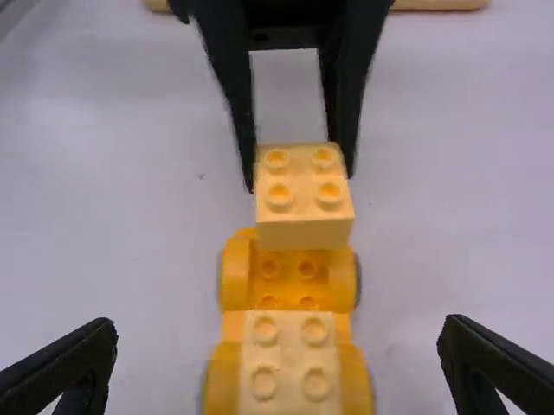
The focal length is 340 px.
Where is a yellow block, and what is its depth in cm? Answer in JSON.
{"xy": [305, 207], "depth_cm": 11.1}
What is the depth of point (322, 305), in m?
0.138
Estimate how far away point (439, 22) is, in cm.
34.3
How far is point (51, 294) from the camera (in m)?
0.164
